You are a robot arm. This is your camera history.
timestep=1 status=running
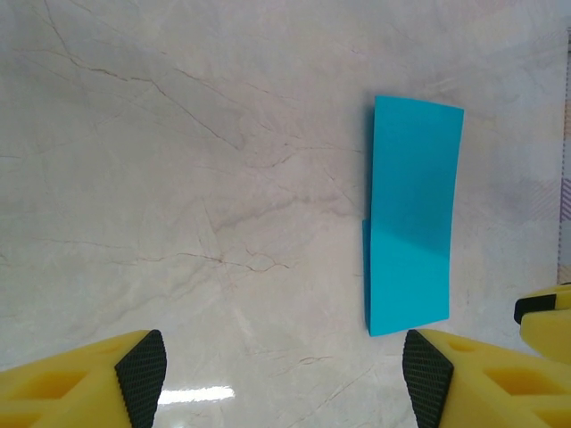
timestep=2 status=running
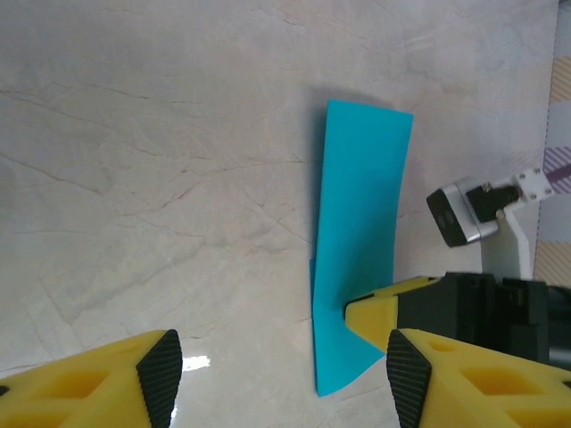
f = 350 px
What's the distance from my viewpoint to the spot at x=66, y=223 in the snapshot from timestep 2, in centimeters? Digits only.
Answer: 13.3
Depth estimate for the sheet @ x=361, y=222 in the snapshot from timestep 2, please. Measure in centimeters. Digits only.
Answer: 25.3
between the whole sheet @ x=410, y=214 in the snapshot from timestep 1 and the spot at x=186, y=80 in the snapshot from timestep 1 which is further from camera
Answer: whole sheet @ x=410, y=214 in the snapshot from timestep 1
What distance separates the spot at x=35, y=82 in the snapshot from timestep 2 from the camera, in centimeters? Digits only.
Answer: 12.4
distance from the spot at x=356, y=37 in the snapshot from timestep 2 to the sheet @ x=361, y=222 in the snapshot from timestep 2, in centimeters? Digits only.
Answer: 13.0
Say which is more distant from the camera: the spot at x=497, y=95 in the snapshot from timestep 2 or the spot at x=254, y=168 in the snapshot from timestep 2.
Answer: spot at x=497, y=95 in the snapshot from timestep 2
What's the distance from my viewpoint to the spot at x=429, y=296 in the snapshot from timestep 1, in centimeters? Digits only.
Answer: 33.8
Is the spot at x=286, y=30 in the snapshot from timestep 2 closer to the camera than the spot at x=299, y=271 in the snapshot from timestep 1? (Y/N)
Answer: Y
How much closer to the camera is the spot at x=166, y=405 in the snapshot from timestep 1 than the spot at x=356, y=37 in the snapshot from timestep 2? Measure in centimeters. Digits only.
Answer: 6.2
